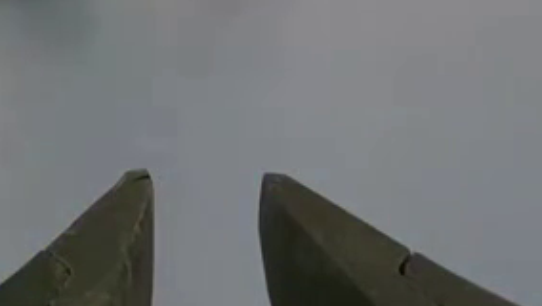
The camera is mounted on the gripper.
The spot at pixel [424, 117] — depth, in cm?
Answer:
The spot at pixel [424, 117] sits 37.9 cm from the camera.
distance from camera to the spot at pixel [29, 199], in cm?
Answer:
The spot at pixel [29, 199] has a depth from the camera of 30.2 cm.
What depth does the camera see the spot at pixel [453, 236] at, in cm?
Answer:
The camera is separated from the spot at pixel [453, 236] by 32.8 cm.
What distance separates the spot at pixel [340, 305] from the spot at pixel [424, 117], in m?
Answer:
Measured point to point, the spot at pixel [340, 305] and the spot at pixel [424, 117] are 0.315 m apart.
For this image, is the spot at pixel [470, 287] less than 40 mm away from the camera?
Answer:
Nope
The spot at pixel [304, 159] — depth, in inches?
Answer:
The distance between the lens and the spot at pixel [304, 159] is 13.6 in.
